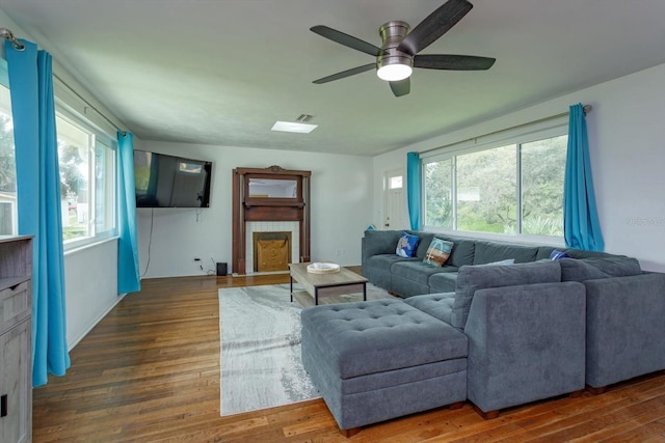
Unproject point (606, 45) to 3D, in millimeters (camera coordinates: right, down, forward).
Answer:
(1957, -1262, 2350)

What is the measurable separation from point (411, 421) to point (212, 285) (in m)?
4.08

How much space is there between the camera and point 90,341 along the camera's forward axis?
3018mm

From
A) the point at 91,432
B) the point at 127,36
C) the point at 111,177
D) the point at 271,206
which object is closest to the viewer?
the point at 91,432

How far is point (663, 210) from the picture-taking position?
2.71 m

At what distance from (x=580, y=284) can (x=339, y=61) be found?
7.61ft

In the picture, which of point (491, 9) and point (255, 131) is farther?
point (255, 131)

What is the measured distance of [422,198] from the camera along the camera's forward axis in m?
5.70

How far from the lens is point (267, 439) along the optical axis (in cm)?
175

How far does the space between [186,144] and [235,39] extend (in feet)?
13.6

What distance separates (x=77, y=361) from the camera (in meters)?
2.63

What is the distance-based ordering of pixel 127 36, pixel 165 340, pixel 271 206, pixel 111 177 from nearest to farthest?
1. pixel 127 36
2. pixel 165 340
3. pixel 111 177
4. pixel 271 206

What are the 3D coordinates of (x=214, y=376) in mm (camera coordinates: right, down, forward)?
(-866, 1137, 2414)

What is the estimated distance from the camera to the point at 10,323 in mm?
1497

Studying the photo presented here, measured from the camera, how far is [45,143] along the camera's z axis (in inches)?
84.2

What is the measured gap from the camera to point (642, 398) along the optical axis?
83.2 inches

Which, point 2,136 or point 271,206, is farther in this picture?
point 271,206

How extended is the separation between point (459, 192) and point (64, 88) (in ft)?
15.8

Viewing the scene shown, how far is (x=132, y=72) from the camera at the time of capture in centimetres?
281

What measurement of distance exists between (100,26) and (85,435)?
2.43 m

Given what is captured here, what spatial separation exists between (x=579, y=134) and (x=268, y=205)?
15.7 feet

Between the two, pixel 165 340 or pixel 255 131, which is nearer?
pixel 165 340

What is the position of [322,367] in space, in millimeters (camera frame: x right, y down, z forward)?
(-60, 887, 1991)
